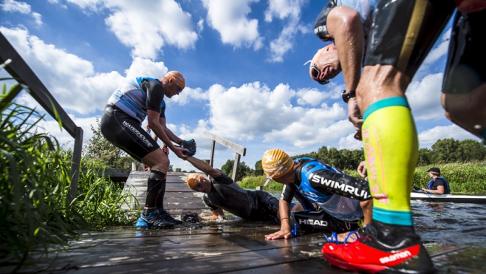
The orange swim cap seen at [276, 163] lies at a distance from the wetsuit sleeve seen at [339, 184] of about 0.45 meters.
The yellow compression sock seen at [390, 159] lies at a distance from the black running shoe seen at [153, 221] of about 1.53 meters.
The point at [475, 78] lies at a distance from the point at [374, 96] of about 0.43 meters.
The point at [154, 119] lies at a distance from the point at [337, 209] of about 1.36 meters.
